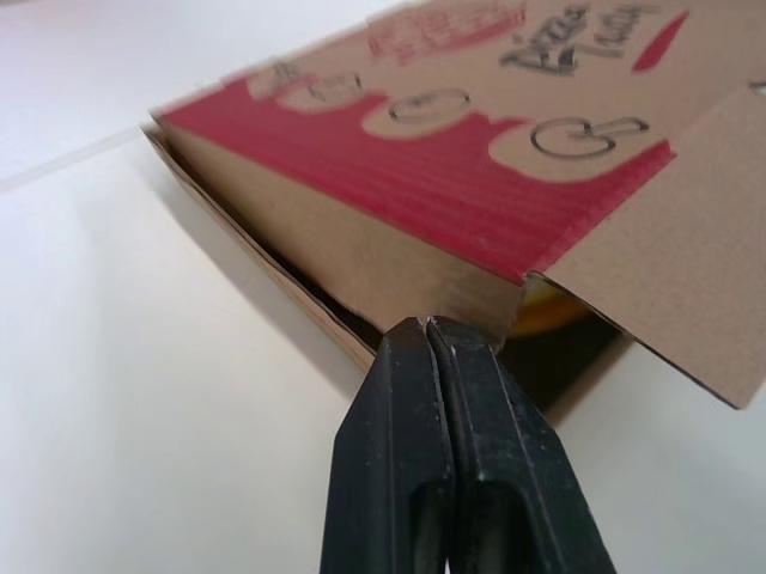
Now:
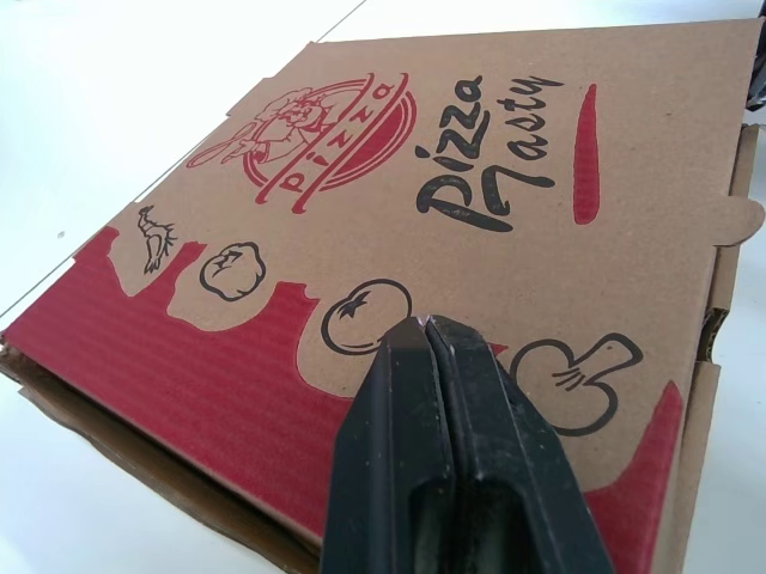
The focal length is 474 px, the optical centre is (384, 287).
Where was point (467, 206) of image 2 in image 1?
[542, 63]
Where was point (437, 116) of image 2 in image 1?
[540, 23]
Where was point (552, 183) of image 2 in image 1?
[621, 56]
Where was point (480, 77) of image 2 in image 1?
[589, 4]
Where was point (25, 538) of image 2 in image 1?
[111, 266]
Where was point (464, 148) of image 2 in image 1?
[555, 38]
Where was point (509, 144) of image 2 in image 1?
[593, 37]
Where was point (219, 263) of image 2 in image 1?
[330, 78]
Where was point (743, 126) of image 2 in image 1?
out of view
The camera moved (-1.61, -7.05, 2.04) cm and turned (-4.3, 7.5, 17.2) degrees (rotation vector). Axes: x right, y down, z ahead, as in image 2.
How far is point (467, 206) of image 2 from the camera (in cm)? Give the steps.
In image 1: (542, 63)
Lens distortion: small
Without the rotation = (542, 63) rotated by (4.3, -7.5, -17.2) degrees = (403, -4)
Shift in y = -4 - 206 = -210 px
Pixels from centre = -4 - 287 = -291 px
Depth = (focal length * move down - pixels from centre * move ahead) / shift = (474 * (-7.05) - (-291) * 2.04) / (-210) = (-3341.7 - (-593.64)) / (-210) = -2748.06 / (-210) = 13.1 cm
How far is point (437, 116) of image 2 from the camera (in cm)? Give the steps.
In image 1: (540, 23)
Lens distortion: small
Without the rotation = (540, 23) rotated by (4.3, -7.5, -17.2) degrees = (389, -45)
Shift in y = -45 - 116 = -161 px
Pixels from centre = -45 - 287 = -332 px
Depth = (focal length * move down - pixels from centre * move ahead) / shift = (474 * (-7.05) - (-332) * 2.04) / (-161) = (-3341.7 - (-677.28)) / (-161) = -2664.42 / (-161) = 16.5 cm
